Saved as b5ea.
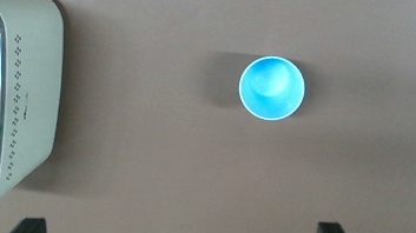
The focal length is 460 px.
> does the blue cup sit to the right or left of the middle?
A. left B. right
B.
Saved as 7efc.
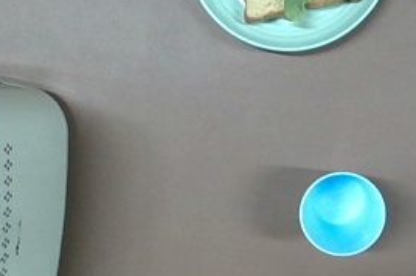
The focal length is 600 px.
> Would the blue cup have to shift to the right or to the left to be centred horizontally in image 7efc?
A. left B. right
A.
